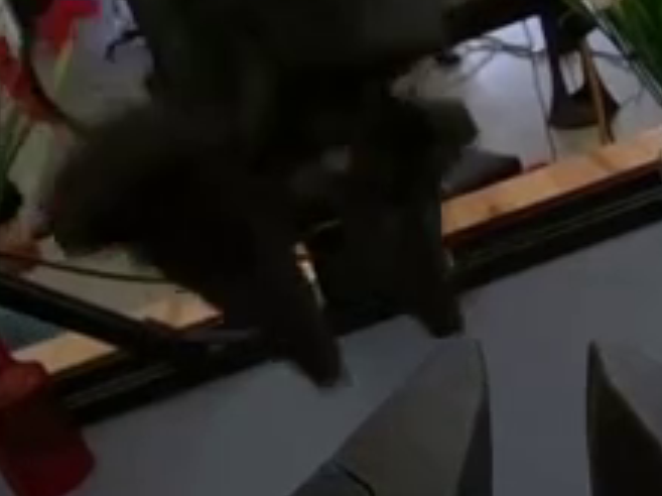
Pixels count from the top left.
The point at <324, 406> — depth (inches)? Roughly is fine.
28 in

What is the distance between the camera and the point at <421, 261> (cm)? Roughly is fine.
39 cm

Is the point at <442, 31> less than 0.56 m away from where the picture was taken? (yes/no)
Yes

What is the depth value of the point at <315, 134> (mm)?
365 mm

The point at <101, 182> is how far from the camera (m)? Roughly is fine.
0.30 m

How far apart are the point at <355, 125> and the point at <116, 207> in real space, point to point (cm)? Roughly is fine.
11 cm

